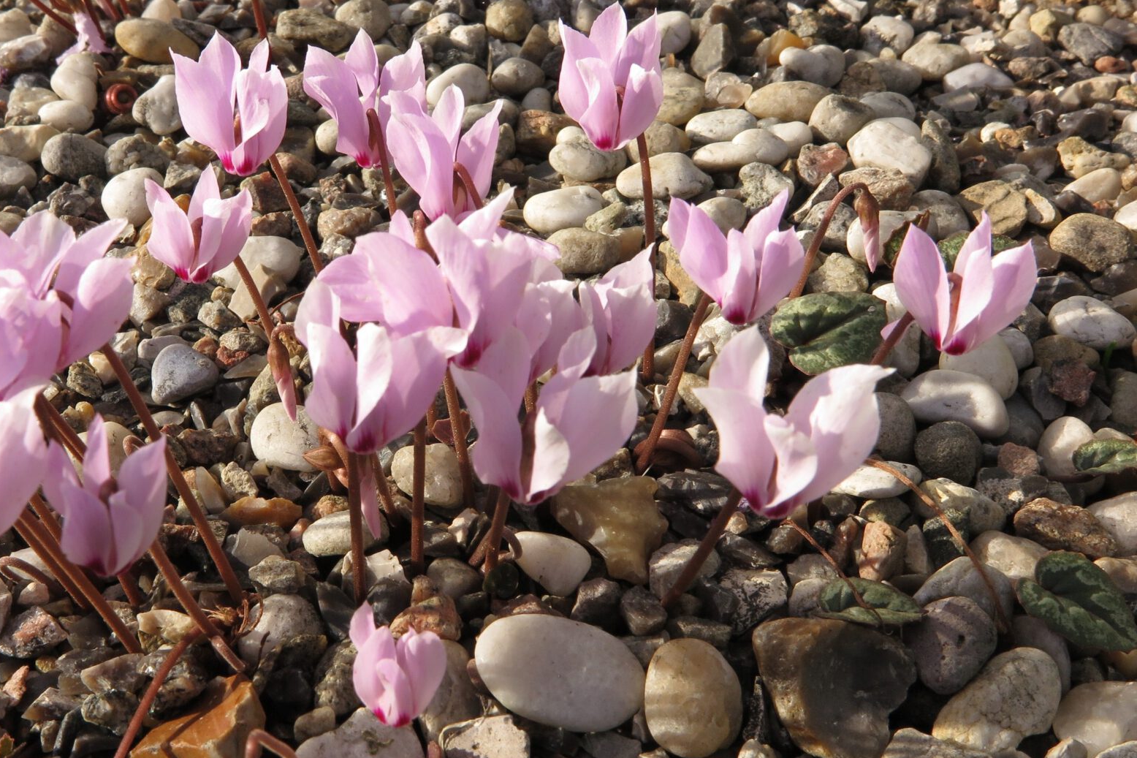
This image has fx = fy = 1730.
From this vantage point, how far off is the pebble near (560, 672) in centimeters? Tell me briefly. Maybe 34.0 cm.
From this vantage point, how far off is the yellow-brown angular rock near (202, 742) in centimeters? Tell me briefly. Maybe 33.0 cm.
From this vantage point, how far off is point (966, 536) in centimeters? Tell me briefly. Maybe 37.2 cm.
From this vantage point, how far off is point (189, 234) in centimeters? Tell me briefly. Maybe 34.4 cm.
